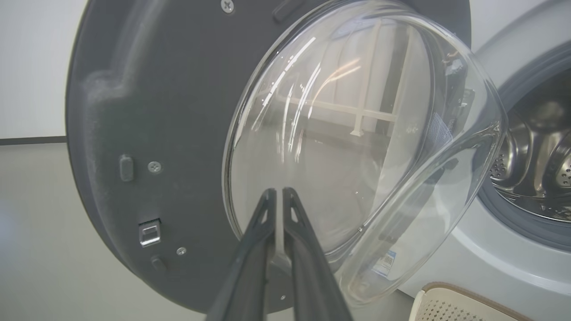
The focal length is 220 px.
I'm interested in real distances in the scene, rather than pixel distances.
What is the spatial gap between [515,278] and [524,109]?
0.300m

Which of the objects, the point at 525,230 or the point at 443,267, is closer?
the point at 525,230

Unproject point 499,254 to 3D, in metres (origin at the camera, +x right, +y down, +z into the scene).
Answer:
(0.380, 0.173, 0.373)

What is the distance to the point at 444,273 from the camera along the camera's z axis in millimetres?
460

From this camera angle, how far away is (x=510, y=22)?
10.84 inches

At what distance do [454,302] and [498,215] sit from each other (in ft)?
0.683

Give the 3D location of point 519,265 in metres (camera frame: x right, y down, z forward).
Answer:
(0.403, 0.186, 0.357)

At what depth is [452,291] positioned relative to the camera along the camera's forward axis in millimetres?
442

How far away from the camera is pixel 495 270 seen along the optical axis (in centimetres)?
38.6

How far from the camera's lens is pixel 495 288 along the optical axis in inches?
15.53

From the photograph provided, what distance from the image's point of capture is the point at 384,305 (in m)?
0.511

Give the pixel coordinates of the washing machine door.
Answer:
[133, 112]

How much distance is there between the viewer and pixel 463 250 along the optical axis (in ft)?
1.361

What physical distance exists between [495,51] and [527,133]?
0.130 m

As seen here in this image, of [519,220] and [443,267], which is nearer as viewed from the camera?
[519,220]

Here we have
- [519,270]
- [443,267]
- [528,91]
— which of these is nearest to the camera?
[528,91]

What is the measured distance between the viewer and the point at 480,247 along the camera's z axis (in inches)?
15.42

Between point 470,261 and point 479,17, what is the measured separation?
1.392ft
